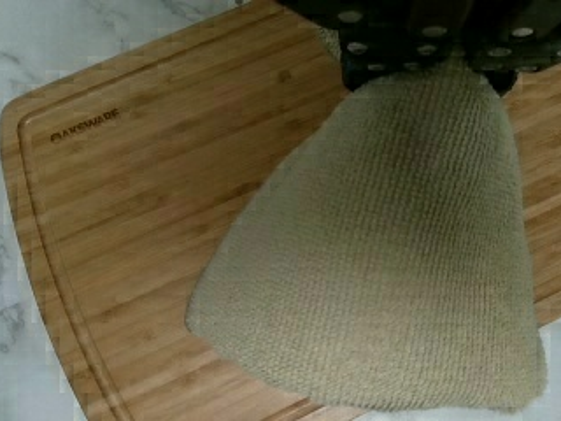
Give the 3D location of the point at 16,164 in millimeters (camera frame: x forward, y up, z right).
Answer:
(392, 33, -184)

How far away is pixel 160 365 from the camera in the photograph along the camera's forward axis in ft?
1.193

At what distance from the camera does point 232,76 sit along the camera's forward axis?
0.396m

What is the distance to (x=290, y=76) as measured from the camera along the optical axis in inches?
15.55

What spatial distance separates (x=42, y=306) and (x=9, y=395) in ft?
0.221

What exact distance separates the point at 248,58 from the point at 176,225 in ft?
0.434

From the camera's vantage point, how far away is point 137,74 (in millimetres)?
400

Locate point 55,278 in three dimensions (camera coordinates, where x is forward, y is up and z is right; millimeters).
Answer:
(375, -45, -151)

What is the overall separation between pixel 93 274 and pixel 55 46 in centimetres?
18.2

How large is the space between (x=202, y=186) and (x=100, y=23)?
16.0cm

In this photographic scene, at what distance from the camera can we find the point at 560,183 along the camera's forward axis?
37.1cm

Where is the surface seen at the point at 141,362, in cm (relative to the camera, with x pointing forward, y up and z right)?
(36.4, -10.0, -9.1)

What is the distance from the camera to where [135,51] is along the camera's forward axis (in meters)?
0.405

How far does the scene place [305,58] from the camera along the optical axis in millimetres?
396

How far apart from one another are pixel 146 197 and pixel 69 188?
54 millimetres

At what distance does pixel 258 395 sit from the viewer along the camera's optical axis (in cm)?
36.0

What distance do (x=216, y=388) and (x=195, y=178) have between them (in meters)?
0.143

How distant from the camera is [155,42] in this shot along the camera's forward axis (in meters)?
0.406
